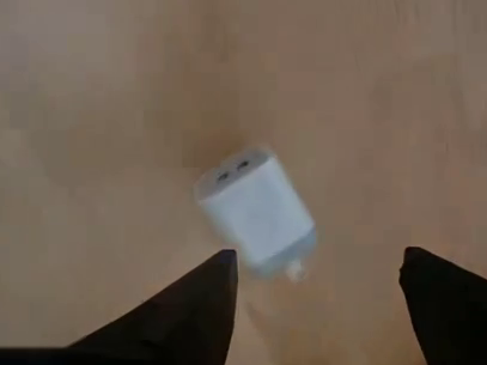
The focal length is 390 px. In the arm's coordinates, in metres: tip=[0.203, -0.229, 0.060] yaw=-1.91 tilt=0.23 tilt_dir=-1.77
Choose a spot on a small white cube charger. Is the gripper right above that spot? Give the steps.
Small white cube charger: pixel (255, 211)
Where the gripper would land: (291, 218)
Error right in the picture ~ -0.013 m
Error up in the picture ~ 0.004 m
Picture right, in the arm's axes = (cos(yaw), sin(yaw)) = (cos(-1.91), sin(-1.91)) = (-0.333, -0.943)
Picture up, in the arm's axes = (-sin(yaw), cos(yaw)) = (0.943, -0.333)
Move = error right * picture right + error up * picture up = -0.013 * (-0.333, -0.943) + 0.004 * (0.943, -0.333) = (0.008, 0.011) m
Target = tip + move = (0.203, -0.229) + (0.008, 0.011) = (0.211, -0.218) m
Length of the move = sqrt(0.008**2 + 0.011**2) = 0.014 m
Lined up (within 0.02 m)? 0.014 < 0.02, so yes
